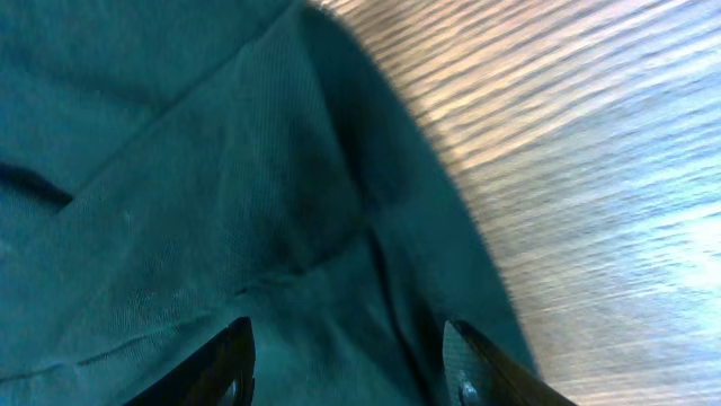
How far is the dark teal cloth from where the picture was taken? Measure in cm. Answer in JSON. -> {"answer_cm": 12.8}
